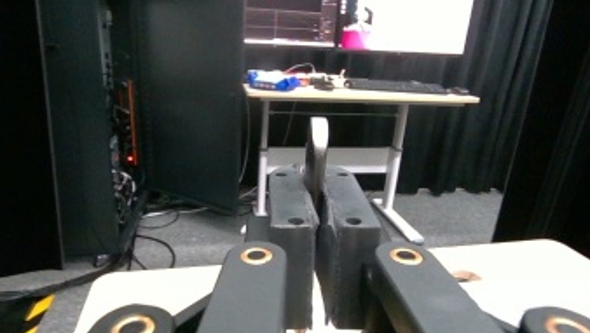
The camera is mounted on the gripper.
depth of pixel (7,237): 1.163 m
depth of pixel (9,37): 0.989 m
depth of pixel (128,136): 1.832 m
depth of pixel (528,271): 0.627 m
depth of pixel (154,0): 1.637 m
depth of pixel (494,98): 2.383 m
